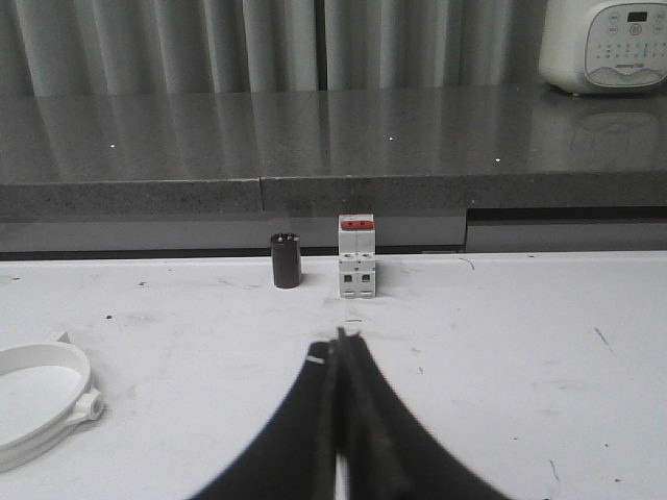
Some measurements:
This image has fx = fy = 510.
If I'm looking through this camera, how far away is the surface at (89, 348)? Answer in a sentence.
The distance between the camera and the surface at (89, 348) comes out to 450 millimeters.

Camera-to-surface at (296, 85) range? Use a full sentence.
The distance from the camera to the surface at (296, 85) is 1153 millimeters.

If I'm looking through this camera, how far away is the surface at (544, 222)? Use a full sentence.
The distance between the lens and the surface at (544, 222) is 581 millimeters.

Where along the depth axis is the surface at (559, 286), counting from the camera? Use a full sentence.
From the lens, the surface at (559, 286) is about 510 millimeters away.

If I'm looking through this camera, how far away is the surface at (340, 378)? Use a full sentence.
From the lens, the surface at (340, 378) is about 93 millimeters away.

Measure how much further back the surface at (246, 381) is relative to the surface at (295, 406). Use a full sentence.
From the camera, the surface at (246, 381) is more distant than the surface at (295, 406) by 316 millimeters.

